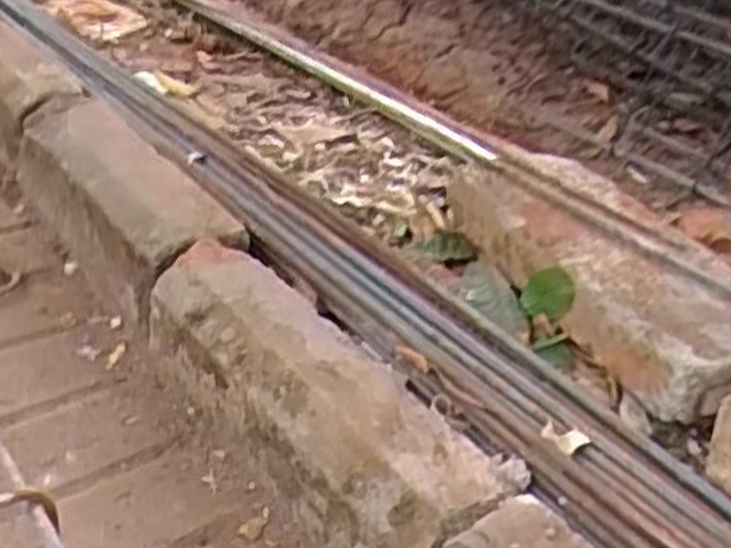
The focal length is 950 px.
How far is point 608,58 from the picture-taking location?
2.01 metres

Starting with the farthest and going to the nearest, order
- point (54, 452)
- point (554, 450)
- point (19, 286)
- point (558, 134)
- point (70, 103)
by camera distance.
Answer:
point (558, 134) → point (70, 103) → point (19, 286) → point (54, 452) → point (554, 450)

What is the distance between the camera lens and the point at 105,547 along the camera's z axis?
74.1cm

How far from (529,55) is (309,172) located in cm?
103.7

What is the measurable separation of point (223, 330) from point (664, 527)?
384 millimetres

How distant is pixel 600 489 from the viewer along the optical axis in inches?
26.95

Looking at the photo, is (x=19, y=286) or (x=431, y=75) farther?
(x=431, y=75)

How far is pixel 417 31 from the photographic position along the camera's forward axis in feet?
7.06

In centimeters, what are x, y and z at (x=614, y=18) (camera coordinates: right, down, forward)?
(52.8, -54.3, 203.7)

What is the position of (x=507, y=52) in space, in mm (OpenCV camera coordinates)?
(312, -486, 2102)

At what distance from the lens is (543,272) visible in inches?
35.57

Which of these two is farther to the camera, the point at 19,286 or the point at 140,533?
the point at 19,286

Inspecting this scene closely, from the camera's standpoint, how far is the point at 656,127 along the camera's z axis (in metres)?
1.85

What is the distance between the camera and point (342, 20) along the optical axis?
90.79 inches

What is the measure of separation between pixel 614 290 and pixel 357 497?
31.2cm

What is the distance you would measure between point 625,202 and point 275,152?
457 millimetres

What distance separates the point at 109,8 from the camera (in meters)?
1.49

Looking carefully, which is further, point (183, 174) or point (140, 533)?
point (183, 174)

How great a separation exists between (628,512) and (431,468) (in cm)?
13.9

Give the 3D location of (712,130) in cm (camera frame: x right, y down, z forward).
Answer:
(64.7, -26.8, 180.2)

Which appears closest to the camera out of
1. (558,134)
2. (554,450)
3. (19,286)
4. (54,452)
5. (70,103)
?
(554,450)

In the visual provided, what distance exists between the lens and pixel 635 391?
0.82 m

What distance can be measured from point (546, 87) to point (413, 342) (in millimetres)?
1306
